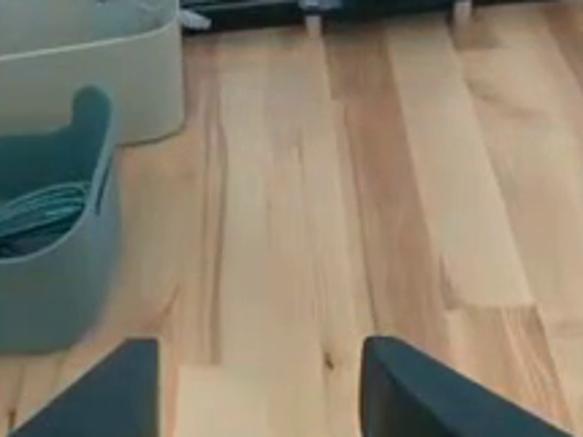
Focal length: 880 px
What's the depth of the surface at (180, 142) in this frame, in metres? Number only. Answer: 0.580
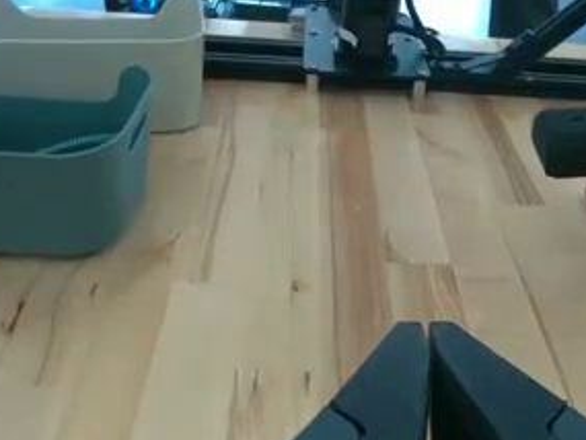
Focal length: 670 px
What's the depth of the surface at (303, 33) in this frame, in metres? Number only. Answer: 0.761
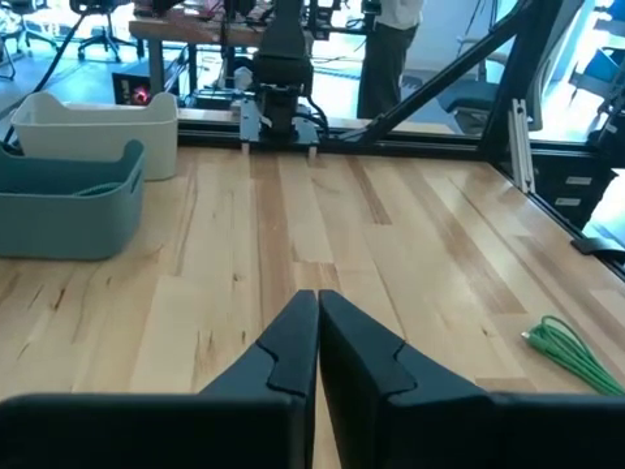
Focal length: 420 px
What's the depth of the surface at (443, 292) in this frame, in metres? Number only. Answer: 0.436
